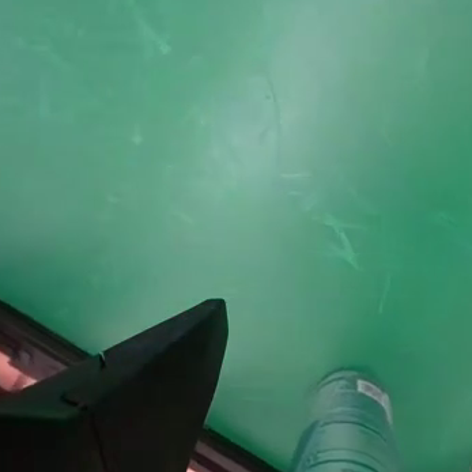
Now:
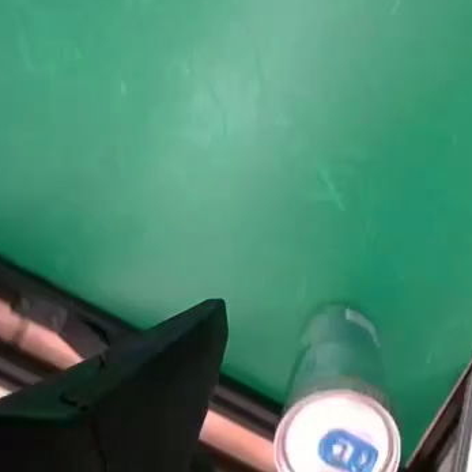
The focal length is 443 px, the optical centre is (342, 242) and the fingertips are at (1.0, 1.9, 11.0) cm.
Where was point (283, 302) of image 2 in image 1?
[290, 365]
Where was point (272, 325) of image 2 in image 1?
[278, 390]
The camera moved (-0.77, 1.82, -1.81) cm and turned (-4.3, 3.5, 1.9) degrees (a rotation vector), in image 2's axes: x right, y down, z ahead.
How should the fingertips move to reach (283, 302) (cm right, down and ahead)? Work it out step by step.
In image 1: (290, 365)
Lens distortion: small
Without the rotation = (290, 365) rotated by (4.3, -3.5, -1.9) degrees = (267, 333)
Parallax in y = 333 - 302 = 31 px
Pixels from centre = 333 - 242 = 91 px
Depth = (focal length * move down - pixels from centre * move ahead) / parallax = (443 * 1.82 - 91 * (-1.81)) / 31 = (806.26 - (-164.71)) / 31 = 970.97 / 31 = 31.3 cm
Right of the camera = (x - centre x) * depth / focal length = (283 - 342) * 31.3 / 443 = -4.2 cm
Down from the camera = (y - centre y) * depth / focal length = (302 - 242) * 31.3 / 443 = 4.2 cm
Offset = (right, down, depth) - fingertips = (-4.2, 4.2, 31.3) - (1.0, 1.9, 11.0) = (-5.2, 2.3, 20.3) cm
Would the fingertips close on that exact spot? no
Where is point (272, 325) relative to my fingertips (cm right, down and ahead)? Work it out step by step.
In image 1: (278, 390)
Lens distortion: small
Without the rotation = (278, 390) rotated by (4.3, -3.5, -1.9) degrees = (256, 358)
Parallax in y = 358 - 325 = 33 px
Pixels from centre = 358 - 242 = 116 px
Depth = (focal length * move down - pixels from centre * move ahead) / parallax = (443 * 1.82 - 116 * (-1.81)) / 33 = (806.26 - (-209.96)) / 33 = 1016.22 / 33 = 30.8 cm
Right of the camera = (x - centre x) * depth / focal length = (272 - 342) * 30.8 / 443 = -4.9 cm
Down from the camera = (y - centre y) * depth / focal length = (325 - 242) * 30.8 / 443 = 5.8 cm
Offset = (right, down, depth) - fingertips = (-4.9, 5.8, 30.8) - (1.0, 1.9, 11.0) = (-5.9, 3.9, 19.8) cm
Would the fingertips close on that exact spot? no
